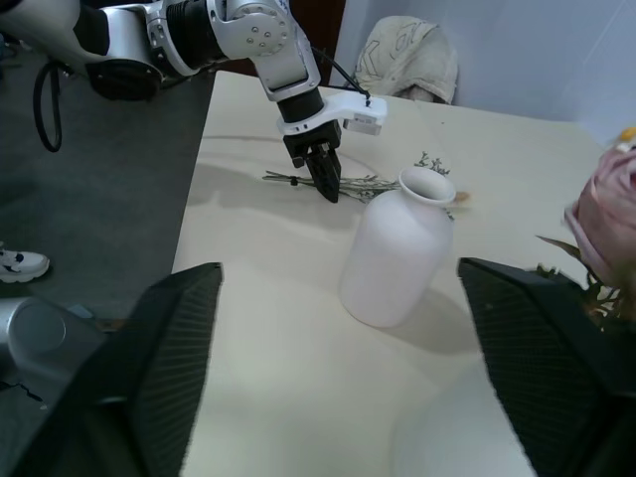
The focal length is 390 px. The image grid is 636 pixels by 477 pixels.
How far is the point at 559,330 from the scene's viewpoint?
0.07m

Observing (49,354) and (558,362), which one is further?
(49,354)

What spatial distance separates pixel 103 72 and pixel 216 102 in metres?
0.27

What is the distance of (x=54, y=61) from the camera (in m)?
0.33

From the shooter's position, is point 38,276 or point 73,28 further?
point 38,276

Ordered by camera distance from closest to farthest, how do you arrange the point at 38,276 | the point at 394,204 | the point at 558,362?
the point at 558,362 < the point at 394,204 < the point at 38,276

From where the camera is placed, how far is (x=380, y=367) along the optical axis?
1.088 ft

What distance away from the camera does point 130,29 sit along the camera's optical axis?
0.34 m

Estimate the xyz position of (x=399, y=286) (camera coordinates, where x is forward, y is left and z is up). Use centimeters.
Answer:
(32.0, -7.2, -4.0)

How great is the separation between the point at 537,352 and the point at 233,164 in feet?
1.54

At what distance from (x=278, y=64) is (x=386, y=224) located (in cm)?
18.9

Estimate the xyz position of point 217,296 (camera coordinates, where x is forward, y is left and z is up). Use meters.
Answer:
(0.099, 0.024, -0.015)

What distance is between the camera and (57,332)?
384 millimetres

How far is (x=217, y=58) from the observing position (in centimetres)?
36.2

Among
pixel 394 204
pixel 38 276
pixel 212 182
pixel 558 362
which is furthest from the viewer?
pixel 38 276

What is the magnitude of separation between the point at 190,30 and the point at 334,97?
15.7 cm

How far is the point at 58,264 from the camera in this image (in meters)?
1.13

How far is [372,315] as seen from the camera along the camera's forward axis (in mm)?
348

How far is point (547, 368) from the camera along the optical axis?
2.62 inches

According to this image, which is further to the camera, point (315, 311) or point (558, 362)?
point (315, 311)

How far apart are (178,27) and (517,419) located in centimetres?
37.8

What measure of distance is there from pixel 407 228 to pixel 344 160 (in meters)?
0.28

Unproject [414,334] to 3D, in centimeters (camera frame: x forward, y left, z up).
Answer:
(36.2, -9.6, -9.0)
